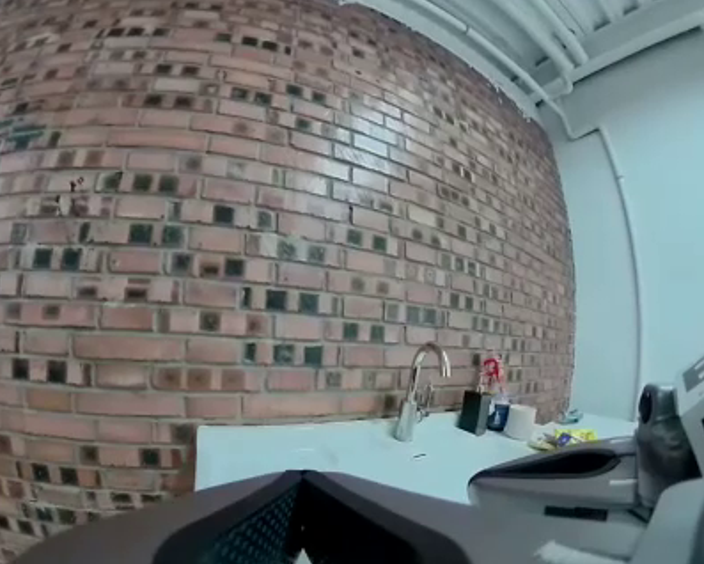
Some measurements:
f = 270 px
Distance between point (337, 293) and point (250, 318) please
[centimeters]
Approximately 22.0 cm.
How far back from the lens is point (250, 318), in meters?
Estimated at 0.544 m.
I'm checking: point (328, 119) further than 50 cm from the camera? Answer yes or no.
yes
